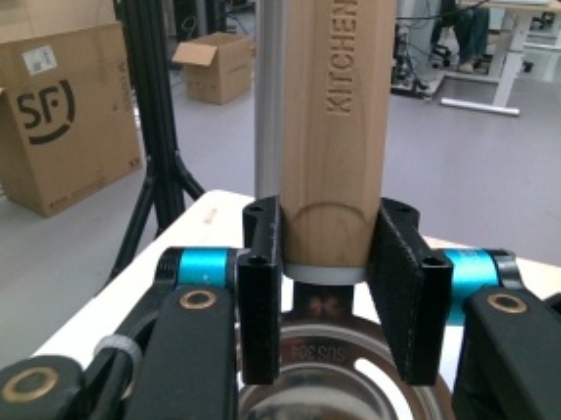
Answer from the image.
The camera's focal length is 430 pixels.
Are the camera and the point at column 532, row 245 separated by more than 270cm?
no
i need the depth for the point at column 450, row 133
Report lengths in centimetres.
It's about 240.5cm away.
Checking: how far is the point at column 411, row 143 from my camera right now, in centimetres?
I'd say 226.9cm.
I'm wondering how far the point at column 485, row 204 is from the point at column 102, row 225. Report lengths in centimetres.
About 156.0cm.
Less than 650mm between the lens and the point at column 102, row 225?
no
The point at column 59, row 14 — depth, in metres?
About 2.614m.
